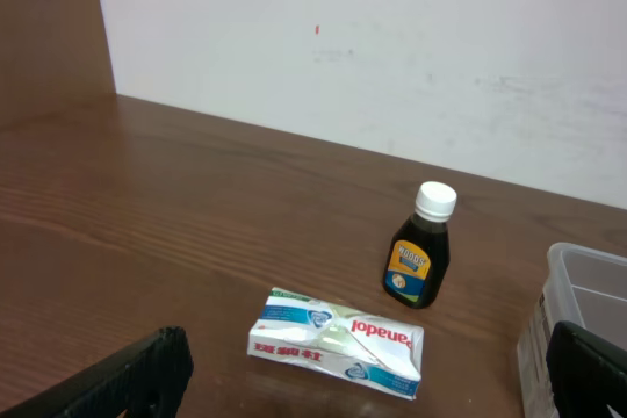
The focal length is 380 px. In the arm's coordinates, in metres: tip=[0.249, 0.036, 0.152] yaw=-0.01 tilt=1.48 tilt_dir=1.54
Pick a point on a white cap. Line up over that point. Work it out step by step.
White cap: at (433, 203)
Going straight down, the gripper lands: below the image
Error right in the image ~ 0.068 m
Error up in the image ~ 0.186 m
Image right, in the arm's axes = (cos(yaw), sin(yaw)) = (cos(-0.01), sin(-0.01)) = (1.000, -0.010)
Image up, in the arm's axes = (-sin(yaw), cos(yaw)) = (0.010, 1.000)
Move = error right * image right + error up * image up = 0.068 * (1.000, -0.010) + 0.186 * (0.010, 1.000) = (0.070, 0.185) m
Target = tip + move = (0.249, 0.036) + (0.070, 0.185) = (0.319, 0.221) m
Distance to move = sqrt(0.070**2 + 0.185**2) = 0.198 m
Already lined up (within 0.02 m)? 0.198 >= 0.02, so no
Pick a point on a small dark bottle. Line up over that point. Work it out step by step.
Small dark bottle: at (418, 260)
Going straight down, the gripper lands: below the image
Error right in the image ~ 0.070 m
Error up in the image ~ 0.182 m
Image right, in the arm's axes = (cos(yaw), sin(yaw)) = (cos(-0.01), sin(-0.01)) = (1.000, -0.010)
Image up, in the arm's axes = (-sin(yaw), cos(yaw)) = (0.010, 1.000)
Move = error right * image right + error up * image up = 0.070 * (1.000, -0.010) + 0.182 * (0.010, 1.000) = (0.072, 0.181) m
Target = tip + move = (0.249, 0.036) + (0.072, 0.181) = (0.321, 0.217) m
Distance to move = sqrt(0.072**2 + 0.181**2) = 0.195 m
Already lined up (within 0.02 m)? 0.195 >= 0.02, so no
